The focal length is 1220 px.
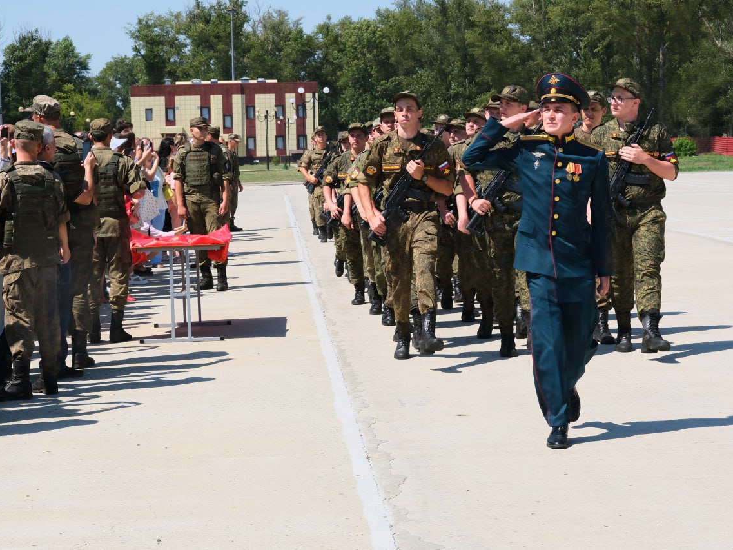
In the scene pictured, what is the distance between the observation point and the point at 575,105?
7145 mm

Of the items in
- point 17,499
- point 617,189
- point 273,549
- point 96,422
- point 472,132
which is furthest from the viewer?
point 472,132

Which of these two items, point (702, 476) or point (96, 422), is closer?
point (702, 476)

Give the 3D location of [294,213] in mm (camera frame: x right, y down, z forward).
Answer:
(-2043, -1767, 34709)

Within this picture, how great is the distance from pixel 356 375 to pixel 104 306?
633 centimetres

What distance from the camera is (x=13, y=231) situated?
28.1ft

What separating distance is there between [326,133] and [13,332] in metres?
12.6

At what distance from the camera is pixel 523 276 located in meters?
10.1

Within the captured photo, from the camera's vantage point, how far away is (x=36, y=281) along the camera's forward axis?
28.5ft

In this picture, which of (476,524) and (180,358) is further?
(180,358)

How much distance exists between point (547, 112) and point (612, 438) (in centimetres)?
196

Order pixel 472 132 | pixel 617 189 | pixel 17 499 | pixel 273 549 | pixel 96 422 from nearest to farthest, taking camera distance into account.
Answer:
pixel 273 549
pixel 17 499
pixel 96 422
pixel 617 189
pixel 472 132

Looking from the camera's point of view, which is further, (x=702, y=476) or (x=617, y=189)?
(x=617, y=189)

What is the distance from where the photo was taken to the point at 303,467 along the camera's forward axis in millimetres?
6644

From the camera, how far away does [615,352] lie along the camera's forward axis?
1025 cm

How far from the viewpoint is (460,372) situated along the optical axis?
952 cm

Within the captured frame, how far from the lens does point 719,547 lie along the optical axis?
5.08 m

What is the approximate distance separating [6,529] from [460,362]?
5.02 m

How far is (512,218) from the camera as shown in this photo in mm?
10254

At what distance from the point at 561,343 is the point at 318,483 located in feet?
5.54

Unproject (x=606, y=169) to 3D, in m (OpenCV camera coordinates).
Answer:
(1.43, -0.63, 7.24)

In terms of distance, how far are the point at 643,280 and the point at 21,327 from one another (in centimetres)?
495

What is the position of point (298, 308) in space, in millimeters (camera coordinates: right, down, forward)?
(-777, 385, 13961)
